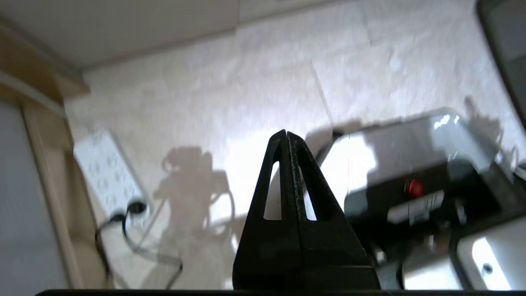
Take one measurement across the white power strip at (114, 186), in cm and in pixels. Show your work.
Physical span ≈ 22.7 cm
Endpoints: (87, 138), (135, 222)
Apparent span = √((135 − 87)² + (222 − 138)²) = 97 px
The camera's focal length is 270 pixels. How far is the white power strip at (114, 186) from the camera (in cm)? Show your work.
Distance = focal length × physical span ÷ apparent span = 270 × 22.7 ÷ 97 = 63.2 cm
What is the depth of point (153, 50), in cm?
67.3
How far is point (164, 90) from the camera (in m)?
0.680
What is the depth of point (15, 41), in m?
0.434
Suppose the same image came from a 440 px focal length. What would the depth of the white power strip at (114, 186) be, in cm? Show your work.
Distance = focal length × physical span ÷ apparent span = 440 × 22.7 ÷ 97 = 103.0 cm
